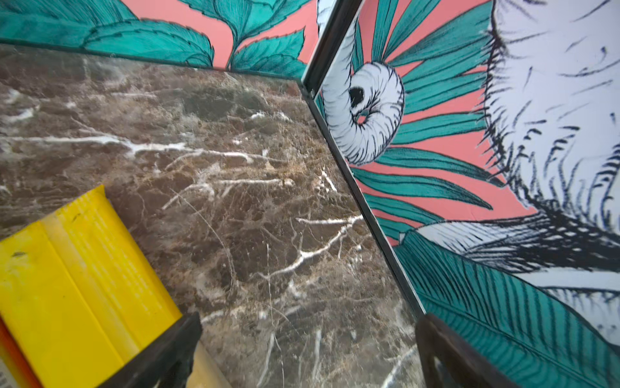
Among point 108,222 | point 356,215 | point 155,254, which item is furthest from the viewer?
point 356,215

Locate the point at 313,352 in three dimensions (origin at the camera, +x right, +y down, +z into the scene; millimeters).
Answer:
(7, 151, 230)

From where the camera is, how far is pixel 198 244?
233 millimetres

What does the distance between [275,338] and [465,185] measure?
29.5 cm

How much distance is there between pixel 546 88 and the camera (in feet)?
0.717

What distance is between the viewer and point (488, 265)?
0.284 m

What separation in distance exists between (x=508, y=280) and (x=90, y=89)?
556 millimetres

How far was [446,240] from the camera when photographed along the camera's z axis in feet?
1.060

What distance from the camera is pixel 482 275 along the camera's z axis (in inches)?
11.48

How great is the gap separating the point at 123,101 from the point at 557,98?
0.481m

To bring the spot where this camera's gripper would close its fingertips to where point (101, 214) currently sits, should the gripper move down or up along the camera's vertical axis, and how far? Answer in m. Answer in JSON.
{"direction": "up", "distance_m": 0.039}

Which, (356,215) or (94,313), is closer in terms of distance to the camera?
(94,313)

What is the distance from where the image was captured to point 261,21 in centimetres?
37.3

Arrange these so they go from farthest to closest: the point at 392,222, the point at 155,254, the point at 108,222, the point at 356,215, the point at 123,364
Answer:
1. the point at 392,222
2. the point at 356,215
3. the point at 155,254
4. the point at 108,222
5. the point at 123,364

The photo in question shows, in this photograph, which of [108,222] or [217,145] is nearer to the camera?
[108,222]

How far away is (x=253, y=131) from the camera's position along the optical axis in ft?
1.112

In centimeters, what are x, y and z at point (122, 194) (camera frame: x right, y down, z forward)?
(-19.1, -0.5, 22.5)

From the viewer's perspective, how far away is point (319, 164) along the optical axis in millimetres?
366

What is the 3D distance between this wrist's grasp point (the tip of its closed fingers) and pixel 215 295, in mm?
158

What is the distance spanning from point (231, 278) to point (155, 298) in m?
0.071

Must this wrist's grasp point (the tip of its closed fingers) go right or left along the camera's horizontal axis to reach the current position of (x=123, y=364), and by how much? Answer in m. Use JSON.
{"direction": "left", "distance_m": 0.125}

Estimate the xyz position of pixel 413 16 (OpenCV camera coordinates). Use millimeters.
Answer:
(153, -247, 313)

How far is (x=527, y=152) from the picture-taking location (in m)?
0.237

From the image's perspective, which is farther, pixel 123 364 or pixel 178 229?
pixel 178 229

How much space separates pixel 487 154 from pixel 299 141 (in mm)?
260

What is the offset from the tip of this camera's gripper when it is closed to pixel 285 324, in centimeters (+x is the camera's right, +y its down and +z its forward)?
(-2.2, 7.3, 13.8)

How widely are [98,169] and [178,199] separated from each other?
8.0 cm
